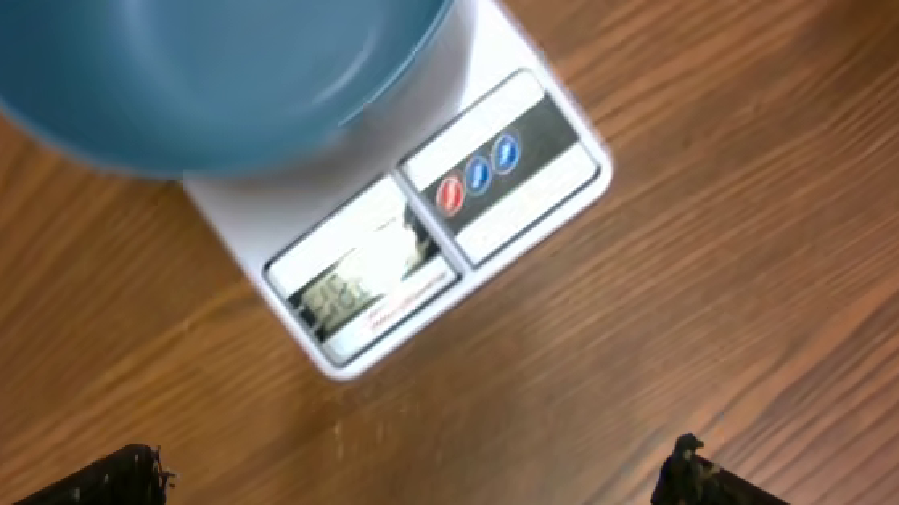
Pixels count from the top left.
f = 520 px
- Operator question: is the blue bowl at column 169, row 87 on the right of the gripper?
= no
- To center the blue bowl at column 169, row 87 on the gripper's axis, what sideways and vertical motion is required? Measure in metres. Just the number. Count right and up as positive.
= -0.098, 0.054
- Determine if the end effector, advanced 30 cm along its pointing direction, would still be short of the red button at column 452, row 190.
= no
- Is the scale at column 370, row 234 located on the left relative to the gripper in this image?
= yes
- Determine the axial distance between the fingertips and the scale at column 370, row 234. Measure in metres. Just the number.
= 0.140
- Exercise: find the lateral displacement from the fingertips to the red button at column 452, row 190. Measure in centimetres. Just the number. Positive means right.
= 1.6
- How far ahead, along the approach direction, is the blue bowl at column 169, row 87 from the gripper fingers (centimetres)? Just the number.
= 15.1
